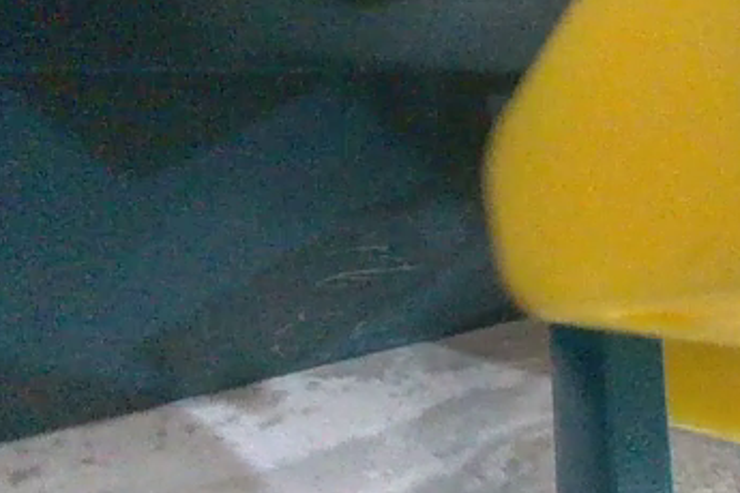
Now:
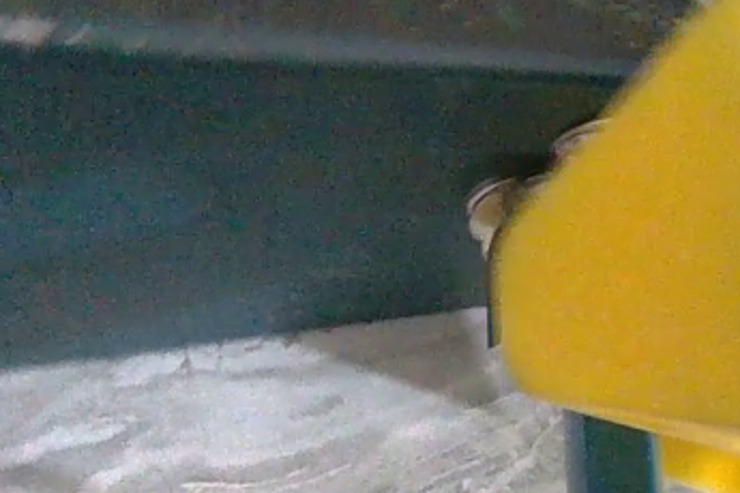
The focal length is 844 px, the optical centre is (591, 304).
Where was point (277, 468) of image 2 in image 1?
out of view
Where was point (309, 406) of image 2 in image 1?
out of view
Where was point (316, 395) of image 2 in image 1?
out of view
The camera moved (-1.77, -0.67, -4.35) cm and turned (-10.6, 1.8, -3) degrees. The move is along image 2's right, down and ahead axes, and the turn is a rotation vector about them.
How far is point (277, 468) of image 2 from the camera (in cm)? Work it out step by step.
Match in image 1: out of view, so can't triangulate
Depth by eye ~ 12.7 cm
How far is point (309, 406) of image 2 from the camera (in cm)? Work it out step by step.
Match in image 1: out of view, so can't triangulate
Depth by eye ~ 13.4 cm
